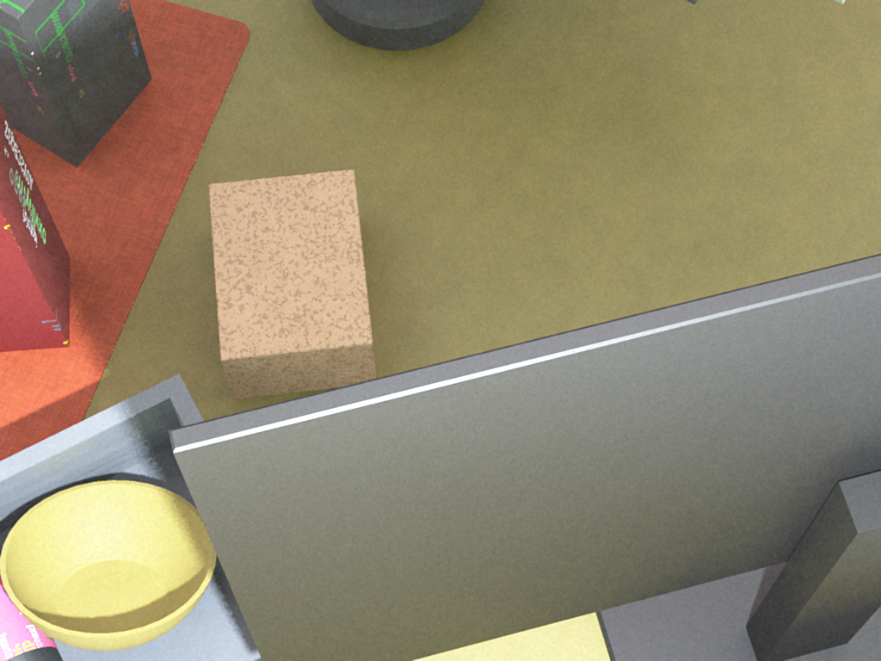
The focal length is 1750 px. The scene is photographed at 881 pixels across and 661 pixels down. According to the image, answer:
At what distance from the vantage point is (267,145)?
1.183m

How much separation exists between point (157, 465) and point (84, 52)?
0.864 ft

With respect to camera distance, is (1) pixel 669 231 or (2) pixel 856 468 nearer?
(2) pixel 856 468

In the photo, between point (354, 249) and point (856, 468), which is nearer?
point (856, 468)

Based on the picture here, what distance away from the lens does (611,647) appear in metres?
1.036

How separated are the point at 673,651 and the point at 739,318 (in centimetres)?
50.0

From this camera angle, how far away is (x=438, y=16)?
1185 mm

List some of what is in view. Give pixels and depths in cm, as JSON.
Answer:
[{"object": "box", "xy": [291, 284], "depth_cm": 107.0}]

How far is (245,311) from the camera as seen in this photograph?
1.062 metres

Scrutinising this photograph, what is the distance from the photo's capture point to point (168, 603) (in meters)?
1.031

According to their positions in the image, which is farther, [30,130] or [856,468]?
[30,130]

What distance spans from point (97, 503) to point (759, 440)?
487mm

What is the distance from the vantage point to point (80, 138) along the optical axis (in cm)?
115.6

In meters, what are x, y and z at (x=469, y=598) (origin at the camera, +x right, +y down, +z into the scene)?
(0.013, 0.125, 0.814)

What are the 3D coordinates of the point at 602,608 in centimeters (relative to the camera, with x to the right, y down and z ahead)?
(8.4, 14.3, 90.3)

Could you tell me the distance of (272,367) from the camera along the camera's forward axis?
1.069 metres

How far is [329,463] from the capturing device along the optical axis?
0.598 meters

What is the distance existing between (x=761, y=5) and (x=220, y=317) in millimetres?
453
